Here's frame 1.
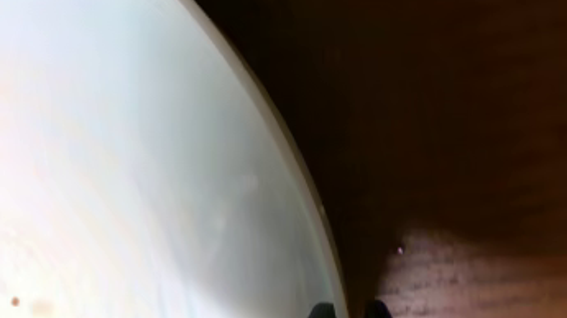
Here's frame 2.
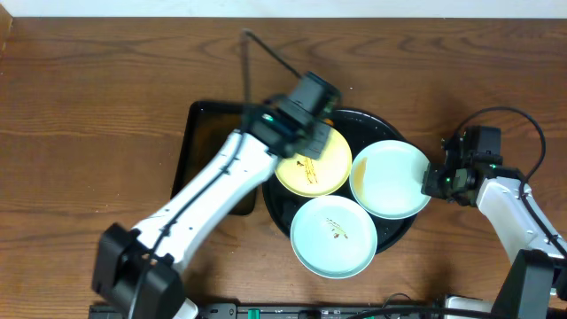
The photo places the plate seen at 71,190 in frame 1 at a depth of 12.0 cm.
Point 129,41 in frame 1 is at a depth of 10.7 cm.
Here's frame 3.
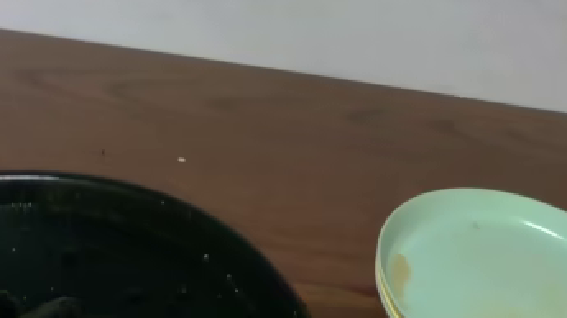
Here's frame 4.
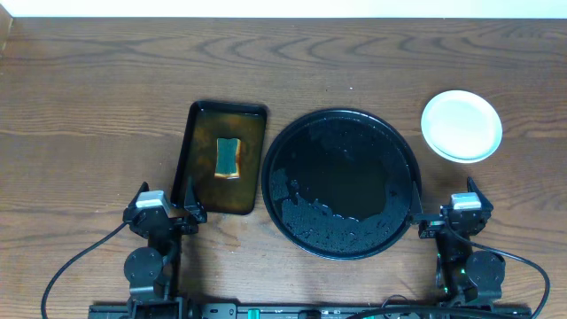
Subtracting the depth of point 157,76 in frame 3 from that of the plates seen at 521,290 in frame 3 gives -25.8 cm.
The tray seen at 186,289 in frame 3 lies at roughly 33.3 cm from the camera.
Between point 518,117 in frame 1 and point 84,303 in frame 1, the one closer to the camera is point 518,117 in frame 1.
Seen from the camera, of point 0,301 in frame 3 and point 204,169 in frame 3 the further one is point 204,169 in frame 3.
